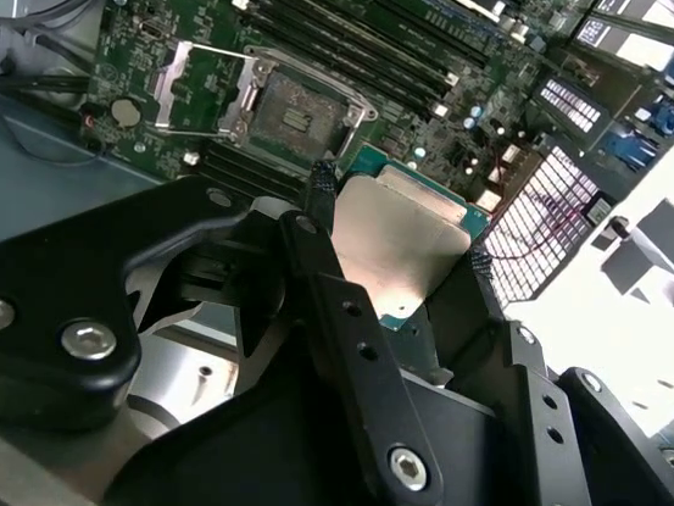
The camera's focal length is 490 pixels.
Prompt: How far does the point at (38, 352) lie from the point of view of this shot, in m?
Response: 0.059 meters

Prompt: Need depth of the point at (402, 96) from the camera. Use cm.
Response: 34.6 centimeters

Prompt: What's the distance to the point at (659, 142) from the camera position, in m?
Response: 0.233 meters

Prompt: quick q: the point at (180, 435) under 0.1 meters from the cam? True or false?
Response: true

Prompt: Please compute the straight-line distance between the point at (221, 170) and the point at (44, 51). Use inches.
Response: 5.8 inches

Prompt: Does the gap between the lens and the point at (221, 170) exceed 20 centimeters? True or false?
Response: true

